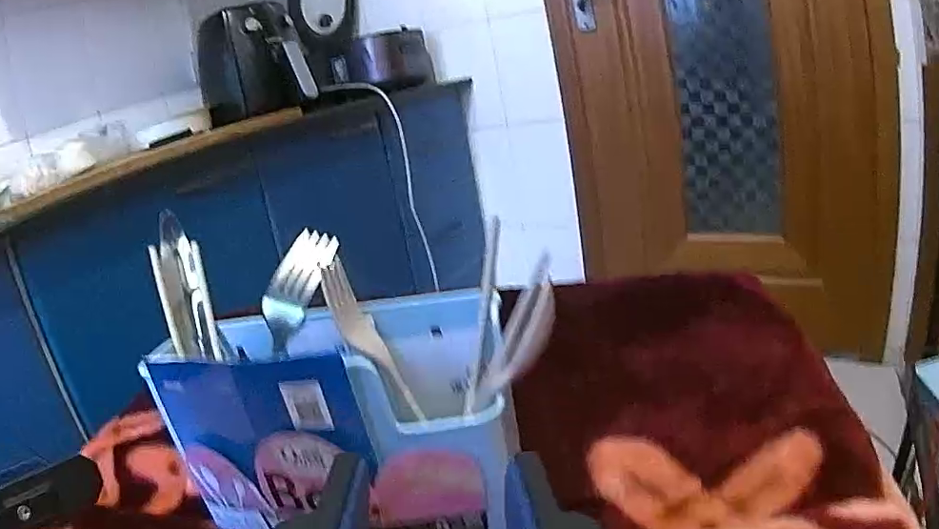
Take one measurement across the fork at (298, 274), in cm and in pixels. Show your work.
Physical span ≈ 6.4 cm
Edge pixels: (271, 335), (317, 233)
Span in pixels = √((317 − 271)² + (335 − 233)²) = 112 px
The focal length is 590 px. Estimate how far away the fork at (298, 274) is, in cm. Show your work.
Depth = focal length × physical span / span in pixels = 590 × 6.4 / 112 = 33.7 cm
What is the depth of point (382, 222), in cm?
129.0
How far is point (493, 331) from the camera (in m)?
0.269
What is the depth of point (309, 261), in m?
0.324
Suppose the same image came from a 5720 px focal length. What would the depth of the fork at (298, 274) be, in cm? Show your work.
Depth = focal length × physical span / span in pixels = 5720 × 6.4 / 112 = 326.9 cm
